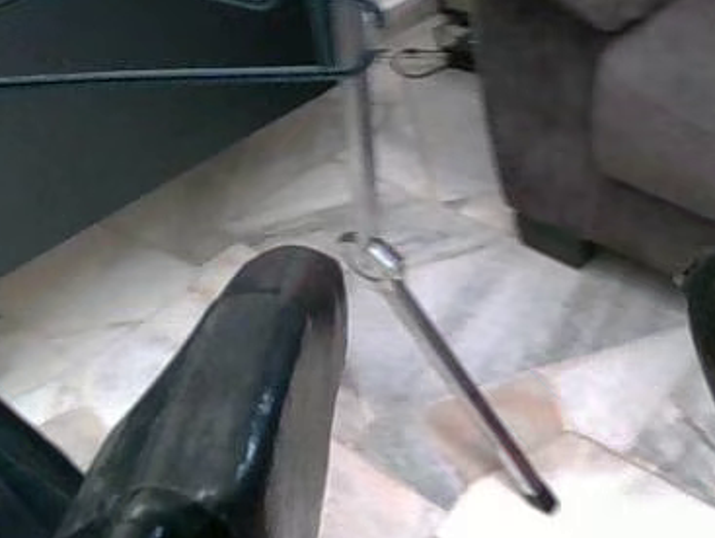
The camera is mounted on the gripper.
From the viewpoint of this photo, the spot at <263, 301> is 7.4 cm away.
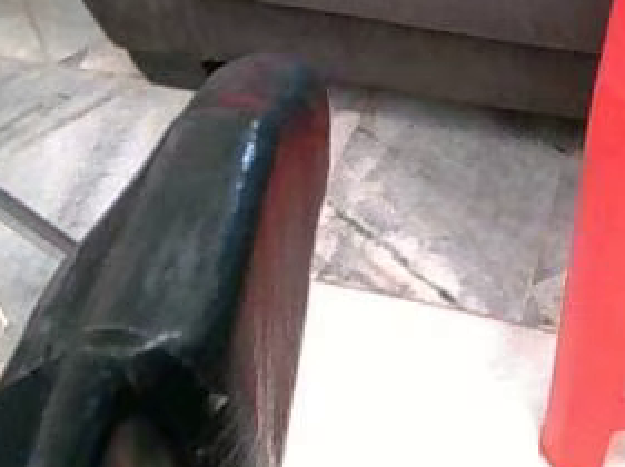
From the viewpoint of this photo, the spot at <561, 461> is 84.1 cm away.
